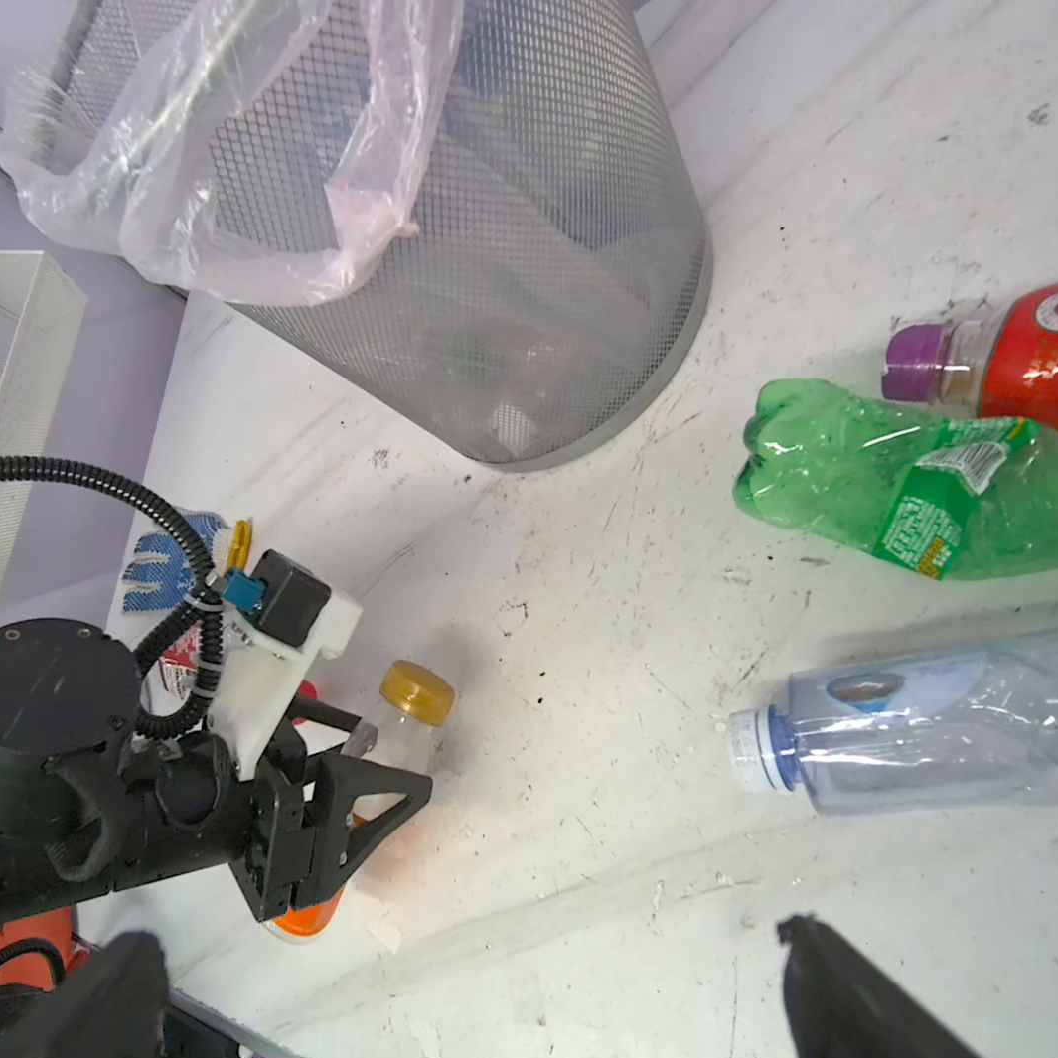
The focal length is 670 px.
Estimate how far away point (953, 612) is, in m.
0.28
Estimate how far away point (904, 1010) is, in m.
0.07
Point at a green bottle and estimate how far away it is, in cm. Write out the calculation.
Position in the image: (982, 499)
Edges: (958, 579), (989, 418)
Size in pixels = sqrt((989 - 958)^2 + (579 - 418)^2) = 164 px
Physical size: about 6.3 cm
Distance = focal length * physical size / size in pixels = 670 * 6.3 / 164 = 25.7 cm
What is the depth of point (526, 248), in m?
0.29
